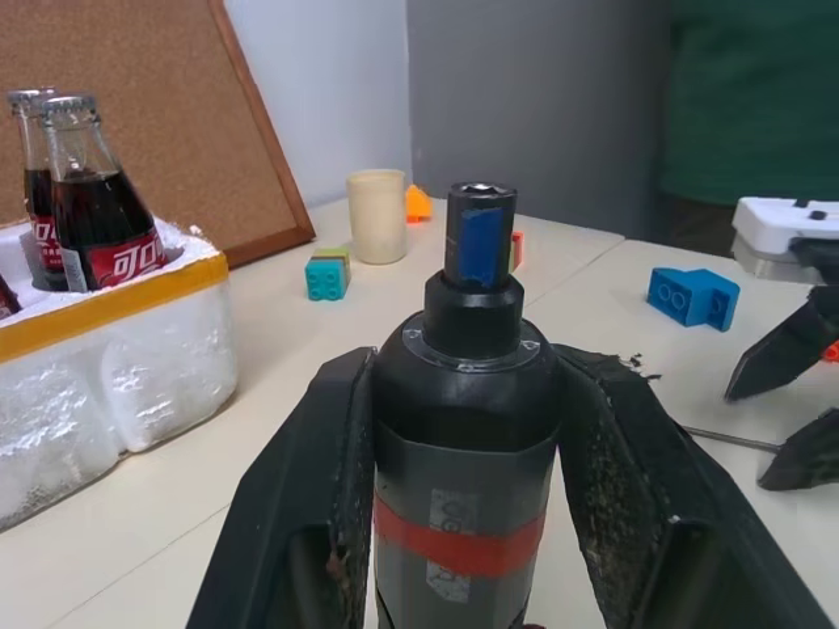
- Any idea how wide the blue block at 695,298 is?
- 6.5 centimeters
